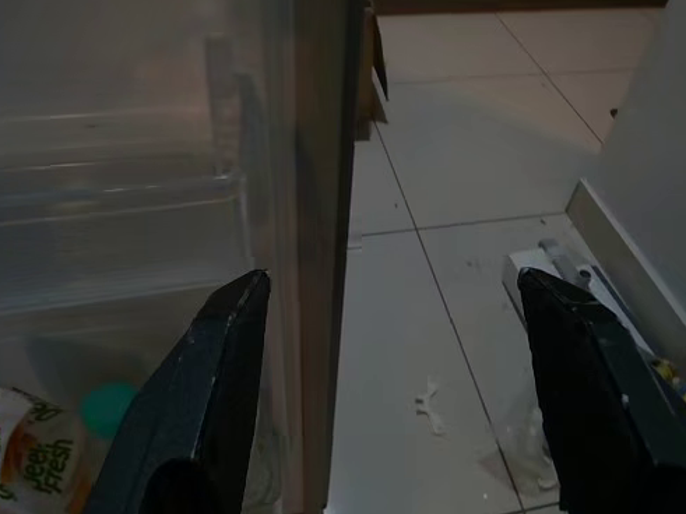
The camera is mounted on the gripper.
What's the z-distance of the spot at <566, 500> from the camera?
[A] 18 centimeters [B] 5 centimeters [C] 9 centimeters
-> C
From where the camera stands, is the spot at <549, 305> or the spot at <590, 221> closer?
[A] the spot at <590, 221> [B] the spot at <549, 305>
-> B
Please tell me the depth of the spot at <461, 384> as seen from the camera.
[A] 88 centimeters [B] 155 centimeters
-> A
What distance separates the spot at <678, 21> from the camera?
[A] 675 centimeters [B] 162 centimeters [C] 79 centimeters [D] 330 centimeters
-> C
